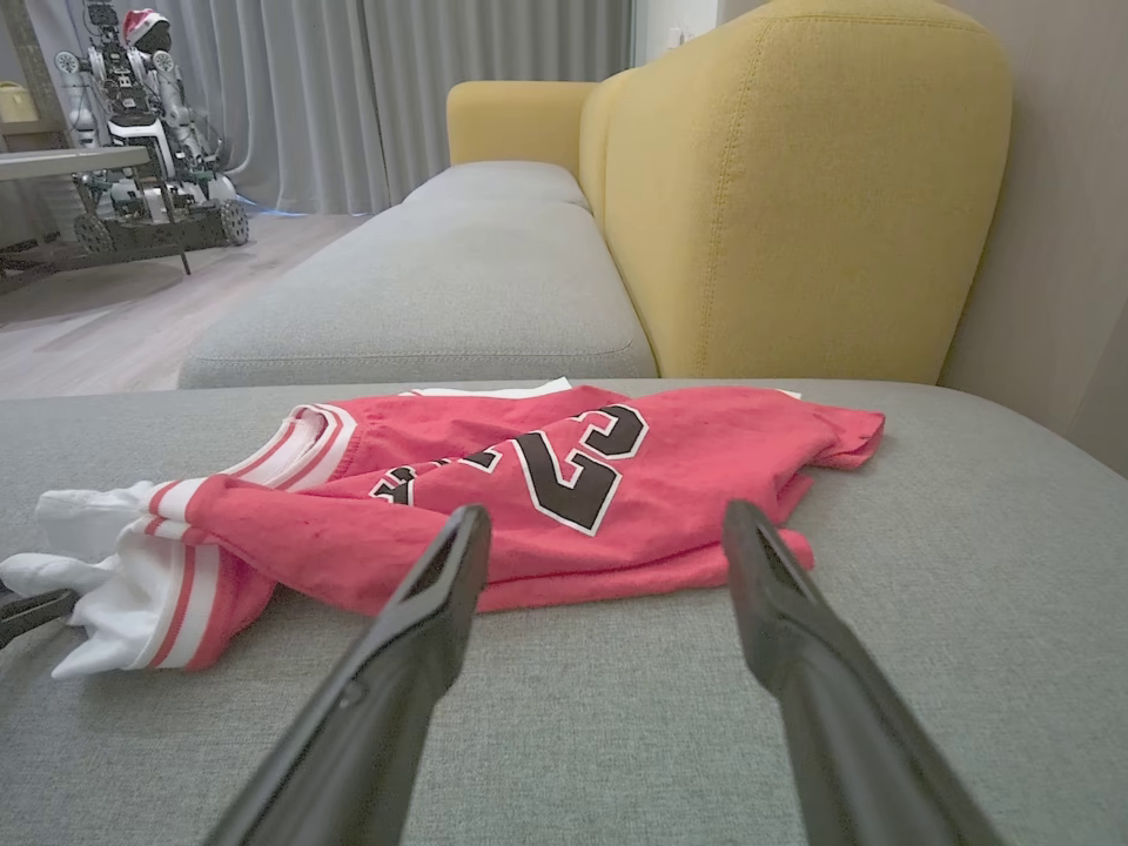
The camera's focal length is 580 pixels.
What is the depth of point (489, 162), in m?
2.533
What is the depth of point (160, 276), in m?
2.256
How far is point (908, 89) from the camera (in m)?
0.502
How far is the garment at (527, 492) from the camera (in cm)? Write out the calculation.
Physical span: about 41.9 cm
Edge pixels: (106, 560), (879, 437)
Span in pixels = sqrt((879 - 106)^2 + (560 - 437)^2) = 783 px
Depth = focal length * physical span / span in pixels = 580 * 41.9 / 783 = 31.0 cm
